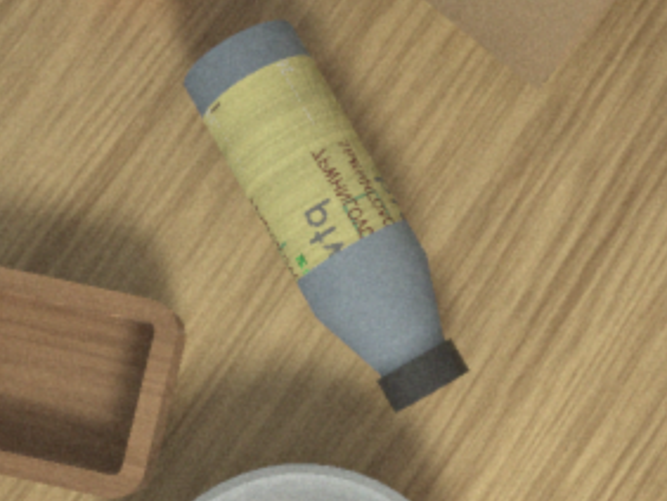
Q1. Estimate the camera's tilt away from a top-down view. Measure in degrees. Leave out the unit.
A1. 9

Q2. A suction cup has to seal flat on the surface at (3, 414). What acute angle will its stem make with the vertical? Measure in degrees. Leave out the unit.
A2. 0

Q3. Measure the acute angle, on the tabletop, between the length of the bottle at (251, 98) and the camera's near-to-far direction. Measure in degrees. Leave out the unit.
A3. 33

